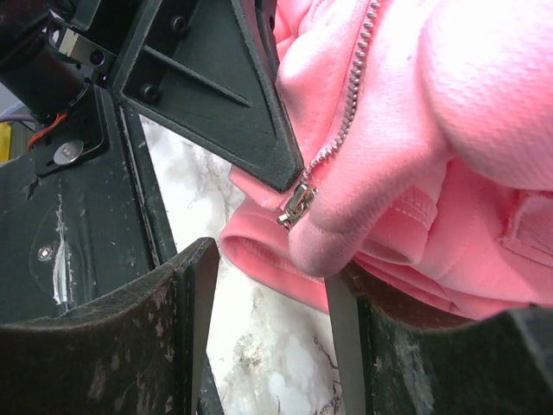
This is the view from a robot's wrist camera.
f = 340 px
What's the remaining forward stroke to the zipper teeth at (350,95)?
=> 15 mm
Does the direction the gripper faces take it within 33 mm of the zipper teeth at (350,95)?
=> No
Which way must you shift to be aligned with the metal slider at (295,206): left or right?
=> Right
